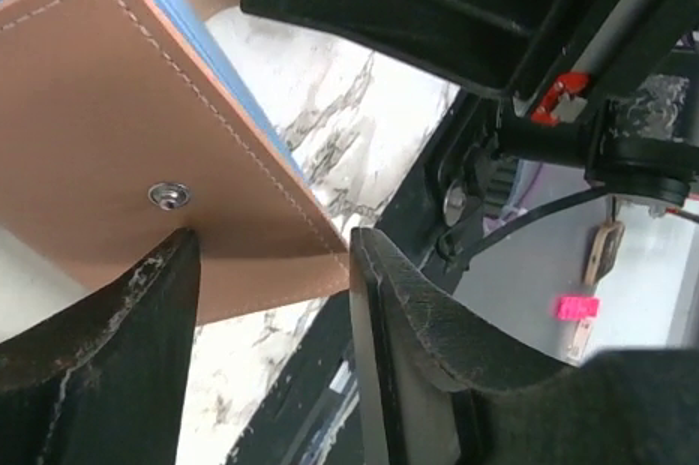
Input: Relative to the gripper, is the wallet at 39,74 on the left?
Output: yes
